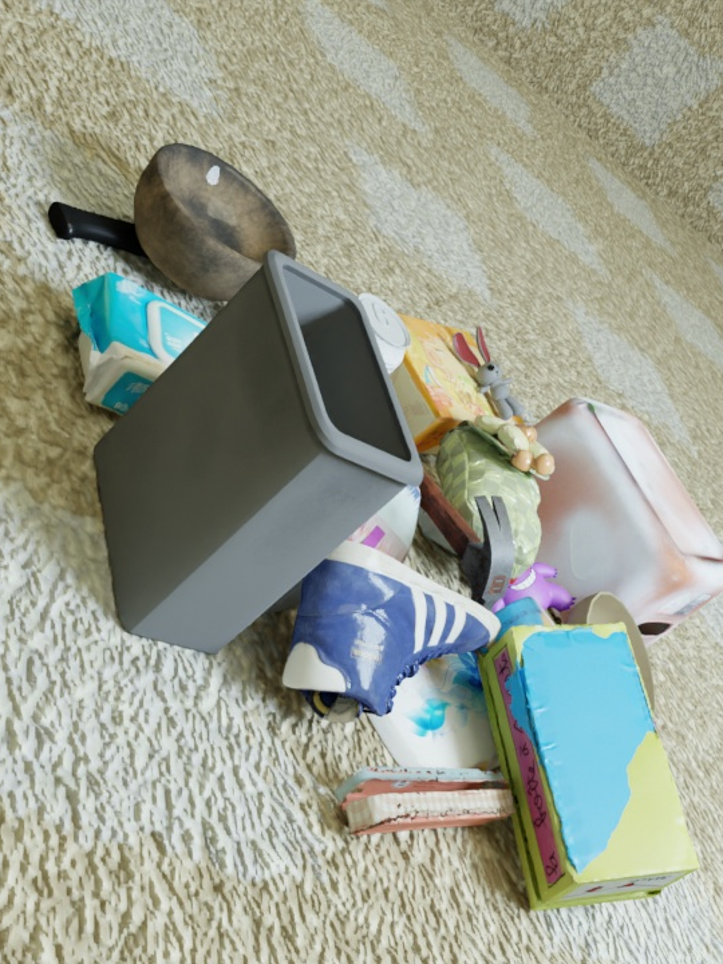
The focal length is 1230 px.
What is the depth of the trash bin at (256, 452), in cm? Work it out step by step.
Edges: (373, 337), (116, 617)
Real size ≈ 26.9 cm
Size in pixels = sqrt((373 - 116)^2 + (617 - 337)^2) = 380 px
Depth = focal length * real size / size in pixels = 1230 * 26.9 / 380 = 87.1 cm
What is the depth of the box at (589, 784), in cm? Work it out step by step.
Edges: (554, 624), (614, 901)
Real size ≈ 23.4 cm
Size in pixels = sqrt((614 - 554)^2 + (901 - 624)^2) = 283 px
Depth = focal length * real size / size in pixels = 1230 * 23.4 / 283 = 101.7 cm
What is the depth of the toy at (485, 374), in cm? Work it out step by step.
Edges: (461, 332), (507, 420)
Real size ≈ 10.8 cm
Size in pixels = sqrt((507 - 461)^2 + (420 - 332)^2) = 99 px
Depth = focal length * real size / size in pixels = 1230 * 10.8 / 99 = 134.2 cm
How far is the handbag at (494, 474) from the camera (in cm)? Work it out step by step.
Edges: (443, 438), (537, 555)
Real size ≈ 14.9 cm
Size in pixels = sqrt((537 - 443)^2 + (555 - 438)^2) = 150 px
Depth = focal length * real size / size in pixels = 1230 * 14.9 / 150 = 122.2 cm
